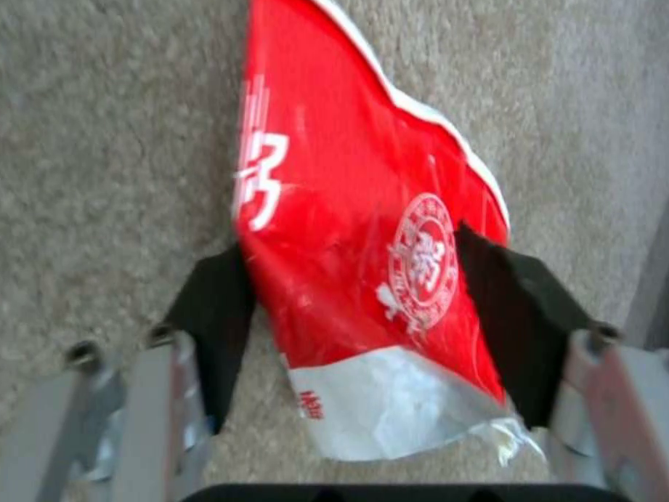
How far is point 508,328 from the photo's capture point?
103mm

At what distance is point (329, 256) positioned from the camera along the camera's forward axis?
5.00 inches

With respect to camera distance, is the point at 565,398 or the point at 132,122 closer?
the point at 565,398

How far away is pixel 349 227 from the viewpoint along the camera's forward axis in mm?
131

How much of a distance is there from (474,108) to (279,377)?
157 millimetres

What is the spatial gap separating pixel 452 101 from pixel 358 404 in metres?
0.134

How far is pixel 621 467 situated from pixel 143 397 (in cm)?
9.3

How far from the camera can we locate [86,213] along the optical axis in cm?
11.1

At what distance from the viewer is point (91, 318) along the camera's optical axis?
0.115m

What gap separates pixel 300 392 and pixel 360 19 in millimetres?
119

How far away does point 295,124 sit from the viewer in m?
0.117

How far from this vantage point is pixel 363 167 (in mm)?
134

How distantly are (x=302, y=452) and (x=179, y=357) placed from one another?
0.112 metres

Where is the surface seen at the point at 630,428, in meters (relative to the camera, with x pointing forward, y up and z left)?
(0.066, -0.025, -0.056)

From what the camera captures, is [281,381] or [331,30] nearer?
[331,30]

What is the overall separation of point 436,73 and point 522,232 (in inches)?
4.94

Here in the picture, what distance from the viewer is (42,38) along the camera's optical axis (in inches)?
3.78

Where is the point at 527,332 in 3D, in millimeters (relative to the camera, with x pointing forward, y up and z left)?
(94, -16, -51)

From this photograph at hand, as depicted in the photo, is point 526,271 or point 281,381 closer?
point 526,271

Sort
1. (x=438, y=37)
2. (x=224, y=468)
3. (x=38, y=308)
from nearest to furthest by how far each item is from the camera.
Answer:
1. (x=38, y=308)
2. (x=224, y=468)
3. (x=438, y=37)

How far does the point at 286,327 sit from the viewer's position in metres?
0.120

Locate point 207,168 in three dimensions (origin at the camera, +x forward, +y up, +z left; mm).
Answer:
(127, 22, 46)

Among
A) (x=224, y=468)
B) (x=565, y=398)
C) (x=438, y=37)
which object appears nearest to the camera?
(x=565, y=398)
